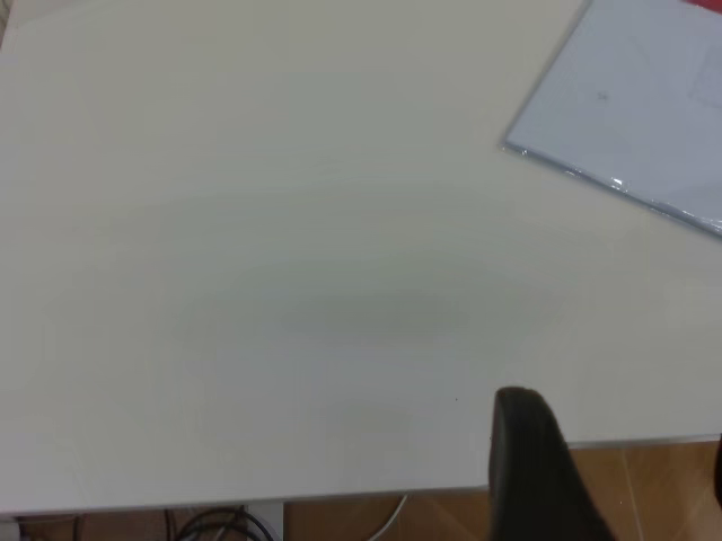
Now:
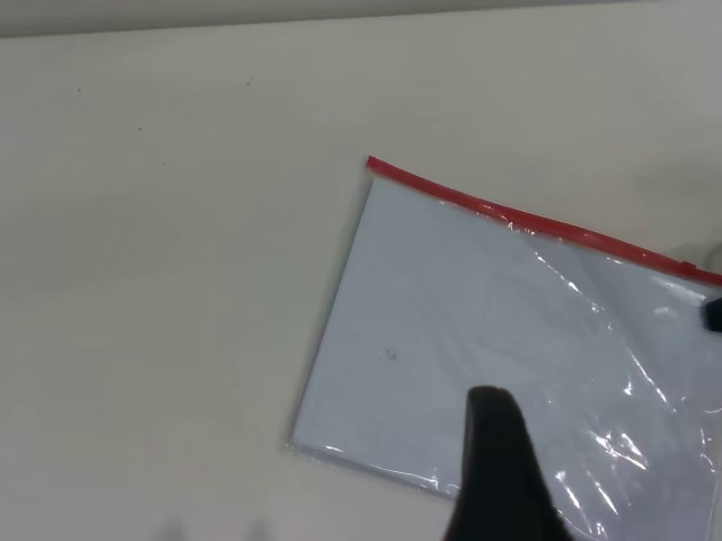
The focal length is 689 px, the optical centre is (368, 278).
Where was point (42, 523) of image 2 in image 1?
[325, 161]
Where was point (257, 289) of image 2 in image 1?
[495, 42]
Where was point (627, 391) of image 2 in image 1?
out of view
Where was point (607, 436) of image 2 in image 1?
out of view
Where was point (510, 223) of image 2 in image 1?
out of view
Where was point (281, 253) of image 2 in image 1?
[518, 19]
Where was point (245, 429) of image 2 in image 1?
[471, 130]
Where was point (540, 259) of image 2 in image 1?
out of view
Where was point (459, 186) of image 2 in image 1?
out of view
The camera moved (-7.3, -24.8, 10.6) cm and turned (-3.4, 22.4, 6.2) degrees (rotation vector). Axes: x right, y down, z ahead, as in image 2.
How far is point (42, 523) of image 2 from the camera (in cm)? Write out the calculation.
Match in image 1: (325, 161)
Lens distortion: small
Without the rotation = (325, 161) rotated by (3.4, -22.4, -6.2) degrees = (13, 124)
Parallax in y = 124 − 523 = -399 px
Pixels from centre = 124 − 278 = -154 px
Depth = (focal length × move down − pixels from centre × move ahead) ÷ parallax = (689 × (-24.8) − (-154) × 10.6) ÷ (-399) = (-17087.2 − (-1632.4)) ÷ (-399) = -15454.8 ÷ (-399) = 38.7 cm
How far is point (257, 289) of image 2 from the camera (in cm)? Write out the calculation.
Match in image 1: (495, 42)
Lens distortion: small
Without the rotation = (495, 42) rotated by (3.4, -22.4, -6.2) degrees = (192, -6)
Parallax in y = -6 − 289 = -295 px
Pixels from centre = -6 − 278 = -284 px
Depth = (focal length × move down − pixels from centre × move ahead) ÷ parallax = (689 × (-24.8) − (-284) × 10.6) ÷ (-295) = (-17087.2 − (-3010.4)) ÷ (-295) = -14076.8 ÷ (-295) = 47.7 cm
